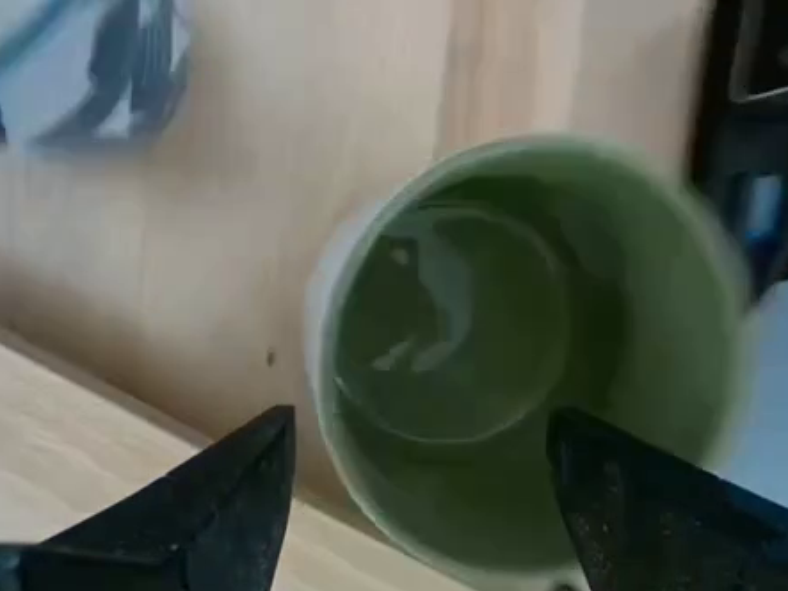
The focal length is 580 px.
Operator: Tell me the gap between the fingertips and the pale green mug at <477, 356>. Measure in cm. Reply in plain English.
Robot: Measured at the fingertips, my distance to the pale green mug at <477, 356> is 10.3 cm.
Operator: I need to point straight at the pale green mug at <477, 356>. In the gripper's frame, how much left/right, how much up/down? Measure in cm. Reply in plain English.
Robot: The alignment correction needed for the pale green mug at <477, 356> in gripper coordinates is 3.0 cm right and 2.6 cm down.
